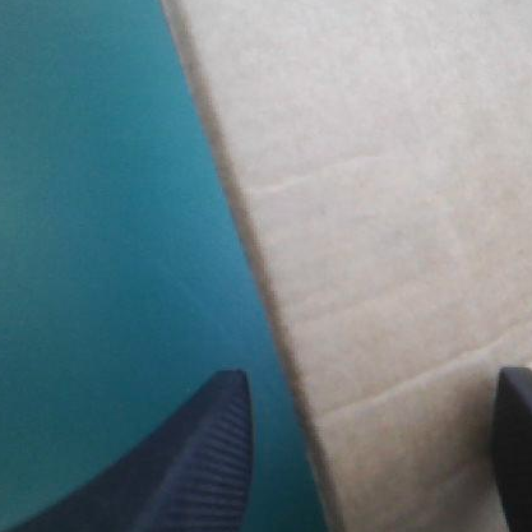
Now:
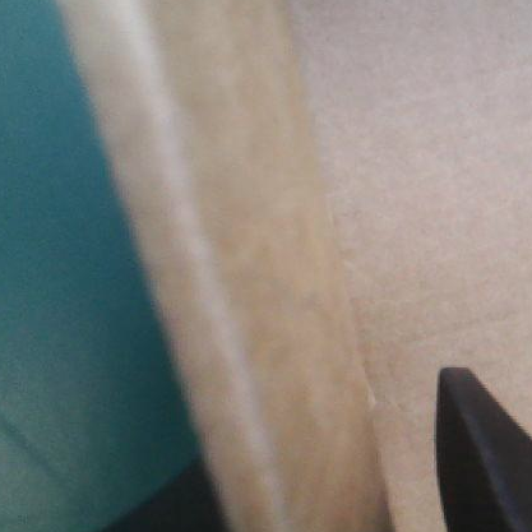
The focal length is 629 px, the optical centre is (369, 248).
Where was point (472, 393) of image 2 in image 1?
on the gripper
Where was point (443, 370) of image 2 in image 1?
on the gripper
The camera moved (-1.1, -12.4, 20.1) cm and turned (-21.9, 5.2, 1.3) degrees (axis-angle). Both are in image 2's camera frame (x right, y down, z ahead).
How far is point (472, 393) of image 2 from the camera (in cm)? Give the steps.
Same point in image 1: it moves with the camera, so can't triangulate
Estimated depth ≈ 10.4 cm
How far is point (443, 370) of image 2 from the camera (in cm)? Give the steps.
Same point in image 1: it moves with the camera, so can't triangulate
Estimated depth ≈ 11.5 cm
